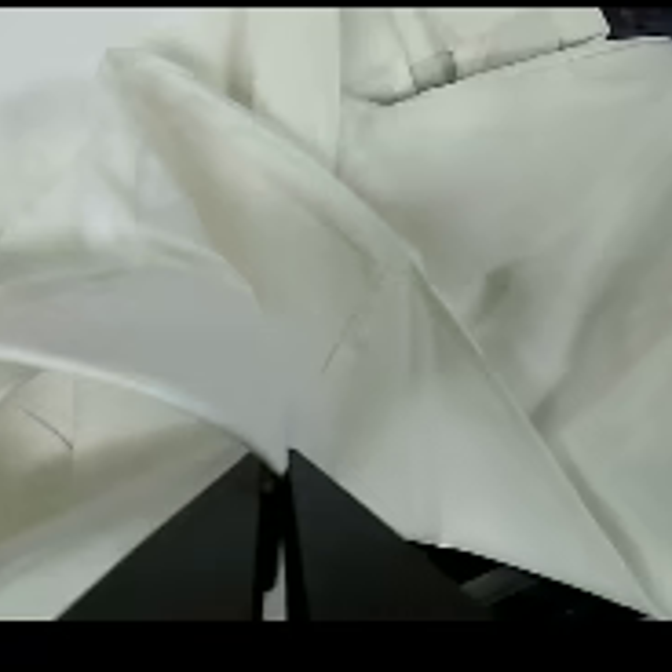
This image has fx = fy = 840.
How far off is the surface at (600, 188) from whoever took this picture, in millimeters? -> approx. 305 mm
The surface at (126, 586) from the surface at (494, 74), distance, in millimeters? -> approx. 229 mm
Less than 600 mm between the lens and the surface at (242, 38)? Yes or no? -> yes
